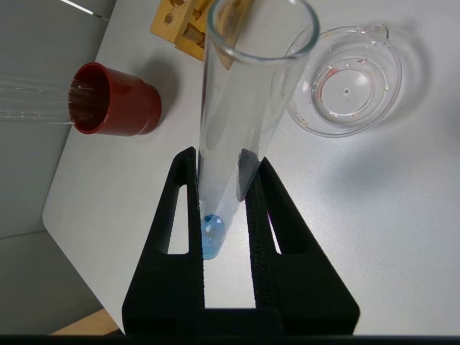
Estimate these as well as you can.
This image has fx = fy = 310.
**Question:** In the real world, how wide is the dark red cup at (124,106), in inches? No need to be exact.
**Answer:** 3 in or so.

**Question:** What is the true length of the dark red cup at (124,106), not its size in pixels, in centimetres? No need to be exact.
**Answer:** Estimated 11 cm.

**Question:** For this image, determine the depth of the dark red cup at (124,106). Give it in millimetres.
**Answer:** The camera is 351 mm from the dark red cup at (124,106).

